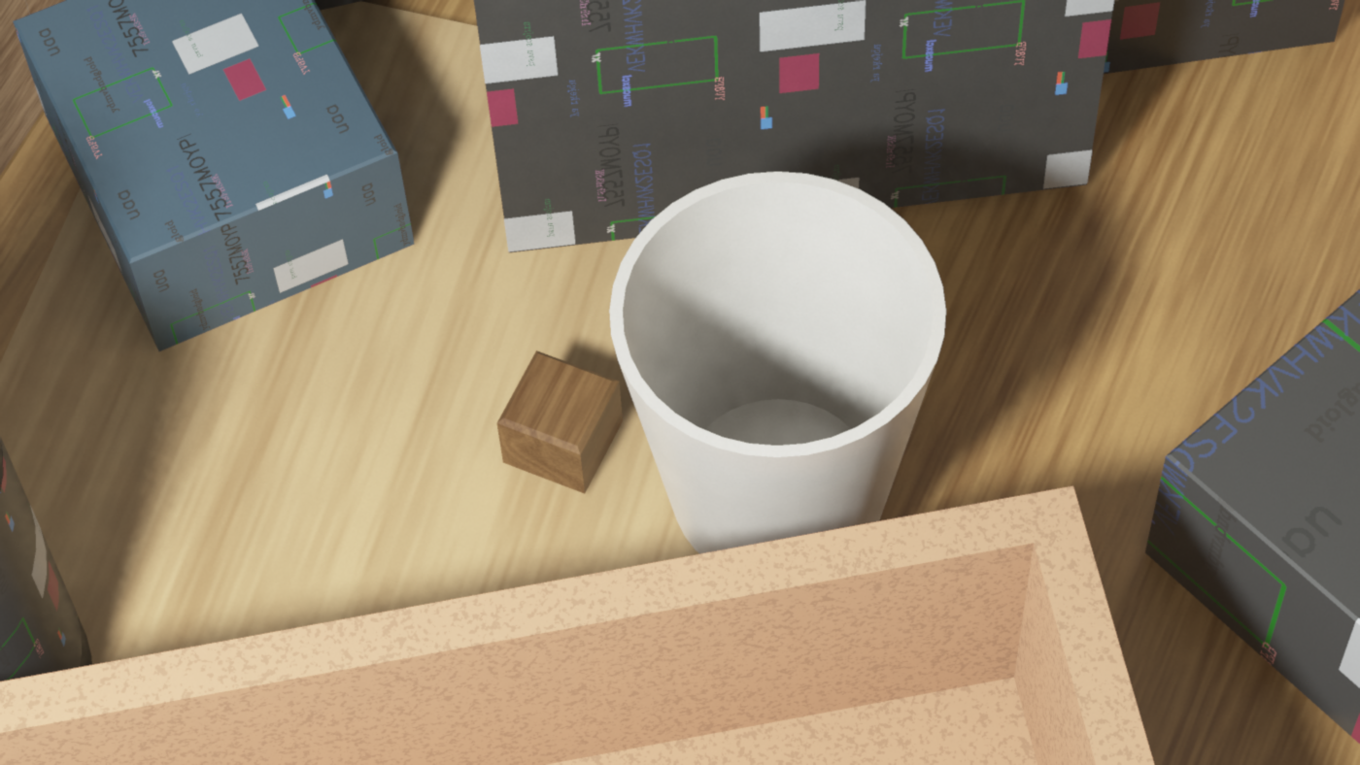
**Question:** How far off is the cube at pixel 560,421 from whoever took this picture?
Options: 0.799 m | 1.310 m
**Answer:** 0.799 m

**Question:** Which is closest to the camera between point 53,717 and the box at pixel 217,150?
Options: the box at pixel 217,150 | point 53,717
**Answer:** point 53,717

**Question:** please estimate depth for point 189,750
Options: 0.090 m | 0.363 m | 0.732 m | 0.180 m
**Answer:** 0.732 m

